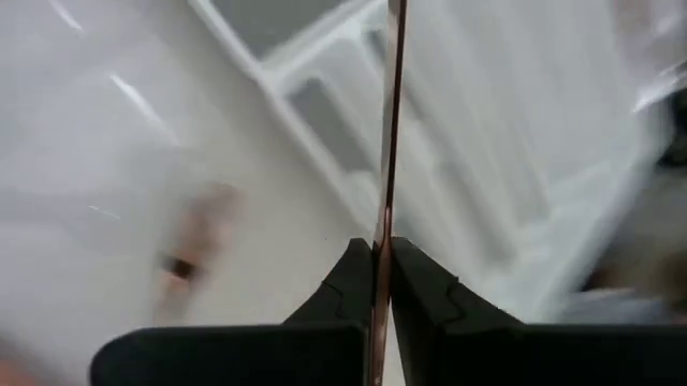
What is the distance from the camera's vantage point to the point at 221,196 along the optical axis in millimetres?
208

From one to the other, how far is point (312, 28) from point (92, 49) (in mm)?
121

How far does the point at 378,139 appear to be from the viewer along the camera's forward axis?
0.253 metres

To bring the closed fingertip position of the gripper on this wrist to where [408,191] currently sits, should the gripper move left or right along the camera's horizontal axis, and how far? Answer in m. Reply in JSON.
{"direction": "right", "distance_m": 0.038}

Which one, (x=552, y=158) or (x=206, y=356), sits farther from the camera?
(x=552, y=158)

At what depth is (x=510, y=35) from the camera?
1.029 feet

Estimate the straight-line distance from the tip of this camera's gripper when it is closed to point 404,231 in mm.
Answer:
165

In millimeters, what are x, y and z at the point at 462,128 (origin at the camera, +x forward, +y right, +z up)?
(294, 98, 58)

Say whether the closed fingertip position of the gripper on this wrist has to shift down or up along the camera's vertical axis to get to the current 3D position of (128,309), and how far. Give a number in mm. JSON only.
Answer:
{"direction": "down", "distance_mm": 43}

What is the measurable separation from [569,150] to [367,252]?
379 mm

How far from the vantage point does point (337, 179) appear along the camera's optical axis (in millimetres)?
241

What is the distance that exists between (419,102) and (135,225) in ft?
0.686

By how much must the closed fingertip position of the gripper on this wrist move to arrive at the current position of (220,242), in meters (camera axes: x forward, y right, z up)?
(0.101, -0.086, -0.009)

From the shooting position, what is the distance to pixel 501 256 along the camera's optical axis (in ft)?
1.074

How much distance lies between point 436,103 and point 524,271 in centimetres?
17.2

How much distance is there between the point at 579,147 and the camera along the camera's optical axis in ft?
1.278

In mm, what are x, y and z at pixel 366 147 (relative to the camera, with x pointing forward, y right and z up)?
(249, 14, 35)

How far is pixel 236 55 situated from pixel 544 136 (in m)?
0.309

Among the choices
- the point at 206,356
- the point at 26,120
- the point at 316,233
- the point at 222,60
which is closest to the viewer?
the point at 206,356

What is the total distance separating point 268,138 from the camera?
21.8cm

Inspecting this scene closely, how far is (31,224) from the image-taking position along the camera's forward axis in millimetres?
167

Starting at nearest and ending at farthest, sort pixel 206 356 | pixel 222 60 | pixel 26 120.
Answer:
pixel 206 356
pixel 26 120
pixel 222 60

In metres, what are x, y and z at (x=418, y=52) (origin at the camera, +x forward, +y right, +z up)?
(0.263, 0.054, 0.110)

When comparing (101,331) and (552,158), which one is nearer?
(101,331)

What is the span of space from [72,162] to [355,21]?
18.7cm

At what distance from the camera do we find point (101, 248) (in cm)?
18.2

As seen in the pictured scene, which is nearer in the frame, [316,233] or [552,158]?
[316,233]
